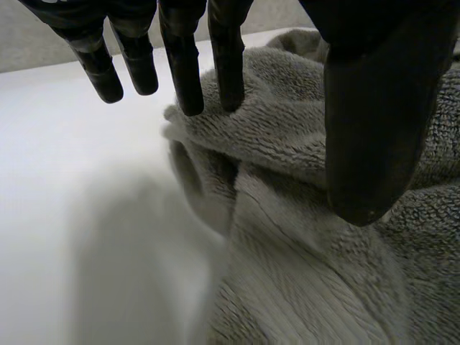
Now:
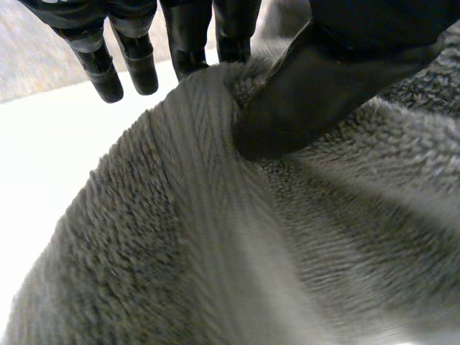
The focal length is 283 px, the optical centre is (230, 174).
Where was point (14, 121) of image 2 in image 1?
[12, 96]
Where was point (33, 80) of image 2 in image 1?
[29, 52]
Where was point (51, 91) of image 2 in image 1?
[47, 66]
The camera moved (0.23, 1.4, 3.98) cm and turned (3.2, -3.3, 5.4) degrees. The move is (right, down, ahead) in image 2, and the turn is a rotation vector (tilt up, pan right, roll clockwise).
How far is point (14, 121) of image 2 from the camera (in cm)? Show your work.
Same point in image 1: (12, 96)
Lens distortion: small
Corrected for the turn = (12, 96) rotated by (-3.2, 3.3, -5.4) degrees = (34, 134)
Parallax in x = 34 − 14 = 20 px
Pixels from centre = 34 − 230 = -196 px
Depth = (focal length × move right − pixels from centre × move ahead) ÷ parallax = (283 × 0.23 − (-196) × 3.98) ÷ 20 = (65.09 − (-780.08)) ÷ 20 = 845.17 ÷ 20 = 42.3 cm
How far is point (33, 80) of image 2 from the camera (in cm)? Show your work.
Same point in image 1: (29, 52)
Lens distortion: small
Corrected for the turn = (29, 52) rotated by (-3.2, 3.3, -5.4) degrees = (47, 92)
Parallax in x = 47 − 33 = 14 px
Pixels from centre = 47 − 230 = -183 px
Depth = (focal length × move right − pixels from centre × move ahead) ÷ parallax = (283 × 0.23 − (-183) × 3.98) ÷ 14 = (65.09 − (-728.34)) ÷ 14 = 793.43 ÷ 14 = 56.7 cm
